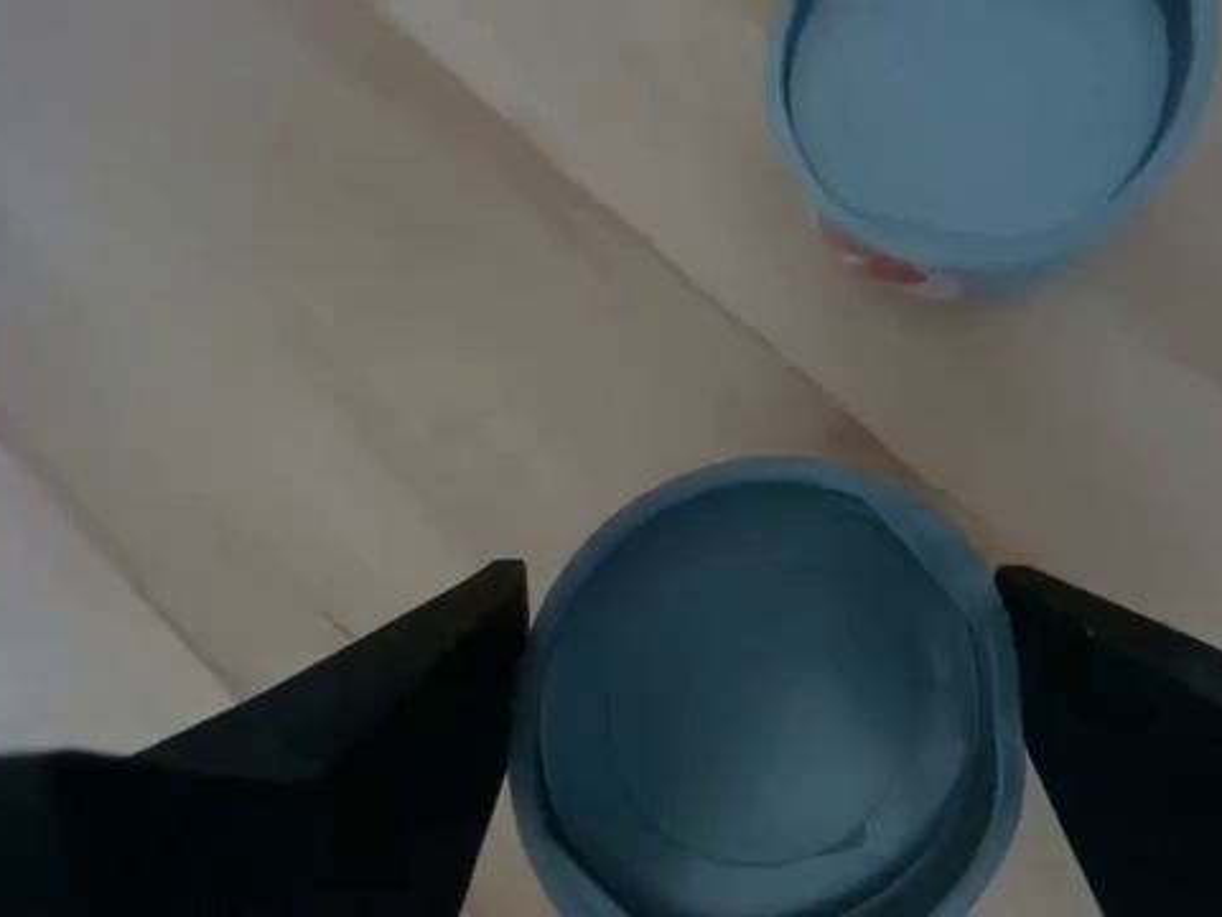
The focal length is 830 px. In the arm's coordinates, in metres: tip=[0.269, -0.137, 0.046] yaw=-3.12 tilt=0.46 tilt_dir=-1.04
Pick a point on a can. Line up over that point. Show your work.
Can: at (765, 694)
Going straight down, the gripper lands at: (782, 611)
Error right in the image ≈ -0.001 m
Error up in the image ≈ -0.011 m
Image right, in the arm's axes = (cos(yaw), sin(yaw)) = (cos(-3.12), sin(-3.12)) = (-1.000, -0.022)
Image up, in the arm's axes = (-sin(yaw), cos(yaw)) = (0.022, -1.000)
Move = error right × image right + error up × image up = -0.001 × (-1.000, -0.022) + (-0.011) × (0.022, -1.000) = (0.001, 0.011) m
New position = tip + move = (0.269, -0.137) + (0.001, 0.011) = (0.270, -0.126) m
Length of the move = √(0.001² + 0.011²) = 0.011 m
Lined up before the move (within 0.02 m)? 0.011 < 0.02, so yes
